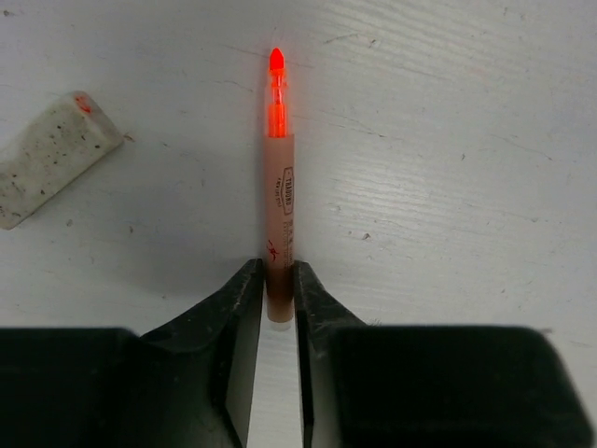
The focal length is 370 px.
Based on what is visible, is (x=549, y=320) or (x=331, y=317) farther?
(x=549, y=320)

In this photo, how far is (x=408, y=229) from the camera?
5.69 inches

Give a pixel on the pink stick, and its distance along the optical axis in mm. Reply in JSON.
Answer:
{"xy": [281, 187], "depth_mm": 127}

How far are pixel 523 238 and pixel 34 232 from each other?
0.194 metres

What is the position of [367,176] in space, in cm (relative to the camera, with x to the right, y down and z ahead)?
(2.8, -1.9, 13.5)

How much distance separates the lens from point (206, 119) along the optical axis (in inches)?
4.88

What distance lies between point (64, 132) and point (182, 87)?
40 mm

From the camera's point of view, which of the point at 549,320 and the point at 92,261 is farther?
the point at 549,320

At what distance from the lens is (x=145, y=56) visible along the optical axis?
0.377ft

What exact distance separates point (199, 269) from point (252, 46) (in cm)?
8.6

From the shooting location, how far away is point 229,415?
0.237ft

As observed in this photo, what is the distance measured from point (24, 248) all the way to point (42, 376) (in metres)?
0.139

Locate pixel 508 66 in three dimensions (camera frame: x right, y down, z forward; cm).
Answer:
(7.2, -5.3, 12.0)

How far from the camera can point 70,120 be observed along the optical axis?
0.113 m

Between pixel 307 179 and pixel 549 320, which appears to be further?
pixel 549 320

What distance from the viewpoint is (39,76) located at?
0.116 m

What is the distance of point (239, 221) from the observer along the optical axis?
5.54 inches

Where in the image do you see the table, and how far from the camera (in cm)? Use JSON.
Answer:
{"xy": [448, 187], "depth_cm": 13.7}

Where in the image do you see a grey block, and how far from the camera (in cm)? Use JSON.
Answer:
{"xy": [51, 154], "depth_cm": 11.8}

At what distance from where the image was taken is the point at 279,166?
124 mm
